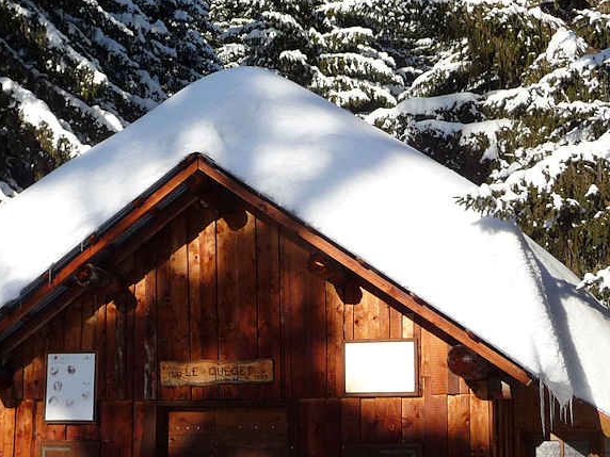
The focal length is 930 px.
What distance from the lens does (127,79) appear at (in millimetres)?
20371

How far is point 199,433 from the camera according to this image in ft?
33.5

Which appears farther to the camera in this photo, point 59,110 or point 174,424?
point 59,110

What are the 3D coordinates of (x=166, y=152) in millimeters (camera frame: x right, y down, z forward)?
(-1544, -841, 10346)

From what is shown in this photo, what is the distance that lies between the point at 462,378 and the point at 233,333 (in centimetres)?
243

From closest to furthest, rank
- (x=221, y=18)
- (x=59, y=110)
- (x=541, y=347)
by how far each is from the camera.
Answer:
(x=541, y=347), (x=59, y=110), (x=221, y=18)

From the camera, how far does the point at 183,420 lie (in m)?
10.2

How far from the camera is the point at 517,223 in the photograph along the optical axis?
36.2 ft

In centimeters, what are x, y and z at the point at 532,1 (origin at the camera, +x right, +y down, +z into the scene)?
(336, -337, 1449)

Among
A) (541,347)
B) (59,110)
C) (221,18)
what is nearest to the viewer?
(541,347)

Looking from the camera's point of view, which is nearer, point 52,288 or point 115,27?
point 52,288

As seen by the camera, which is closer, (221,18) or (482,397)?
(482,397)

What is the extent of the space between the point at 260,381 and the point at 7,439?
10.3 feet

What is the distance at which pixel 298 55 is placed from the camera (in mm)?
25747

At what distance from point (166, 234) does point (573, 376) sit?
4499 millimetres

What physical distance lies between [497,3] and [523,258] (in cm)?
677

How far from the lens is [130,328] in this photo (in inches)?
405

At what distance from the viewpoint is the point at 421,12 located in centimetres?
1502

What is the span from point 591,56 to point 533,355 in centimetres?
568

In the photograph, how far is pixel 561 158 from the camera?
1130cm

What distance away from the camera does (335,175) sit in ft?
31.9

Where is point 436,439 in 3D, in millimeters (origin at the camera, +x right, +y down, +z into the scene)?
(1285, 2083, 9283)

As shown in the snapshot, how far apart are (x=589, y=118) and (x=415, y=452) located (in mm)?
5083
